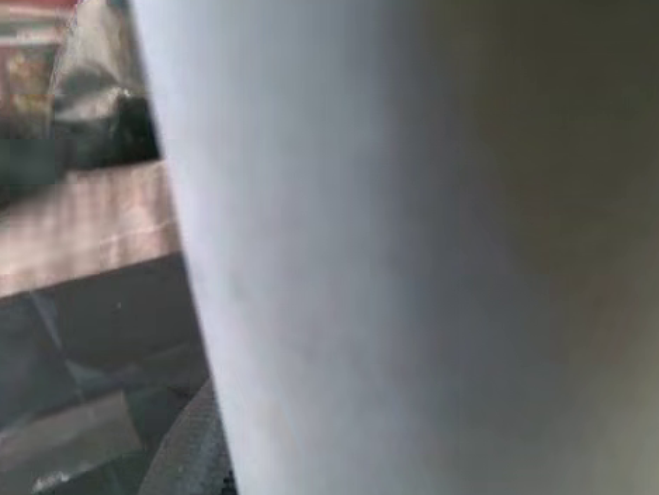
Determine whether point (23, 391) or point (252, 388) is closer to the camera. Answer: point (252, 388)
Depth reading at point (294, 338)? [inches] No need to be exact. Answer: 2 in
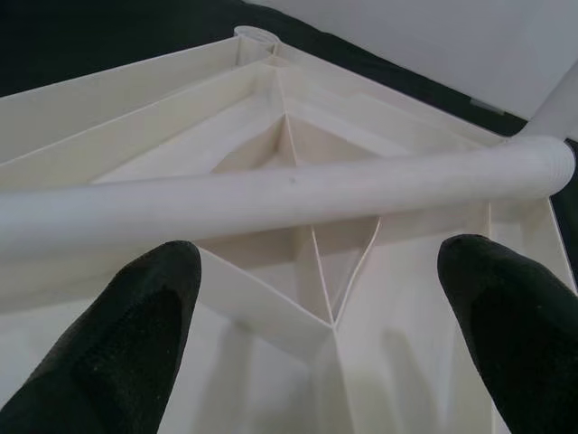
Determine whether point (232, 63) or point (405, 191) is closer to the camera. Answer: point (405, 191)
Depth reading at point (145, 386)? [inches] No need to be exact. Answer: 3 in
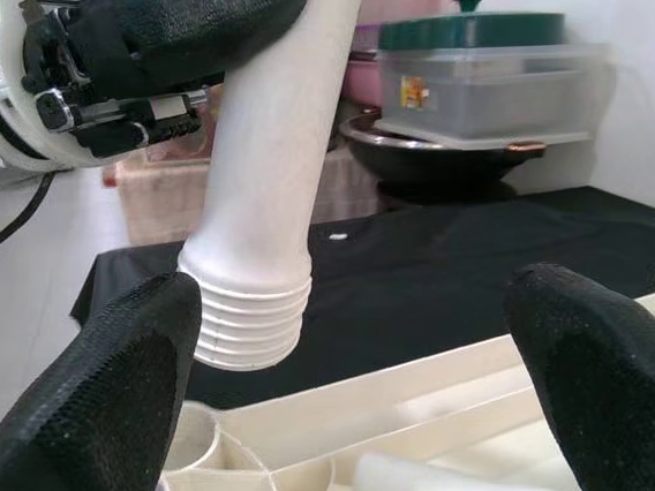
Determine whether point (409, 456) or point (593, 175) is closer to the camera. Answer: point (409, 456)
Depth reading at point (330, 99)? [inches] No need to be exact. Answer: 6 in
